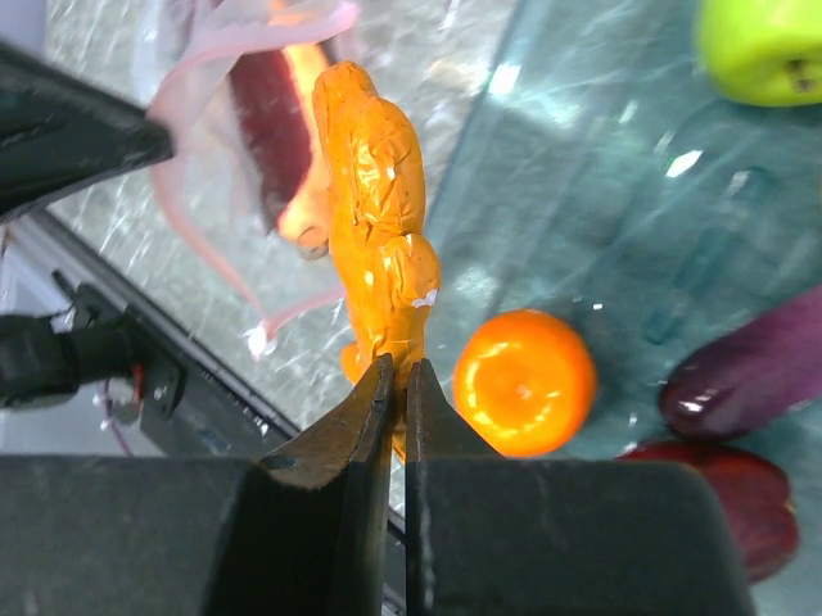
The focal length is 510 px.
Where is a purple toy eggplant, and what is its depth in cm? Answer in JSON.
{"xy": [758, 372], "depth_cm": 22.8}
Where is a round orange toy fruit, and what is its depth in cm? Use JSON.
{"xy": [524, 383], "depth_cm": 27.6}
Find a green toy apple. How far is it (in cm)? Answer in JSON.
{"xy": [764, 45], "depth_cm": 19.3}
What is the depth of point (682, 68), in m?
0.267
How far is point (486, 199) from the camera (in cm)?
33.4
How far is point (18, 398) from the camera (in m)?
0.445
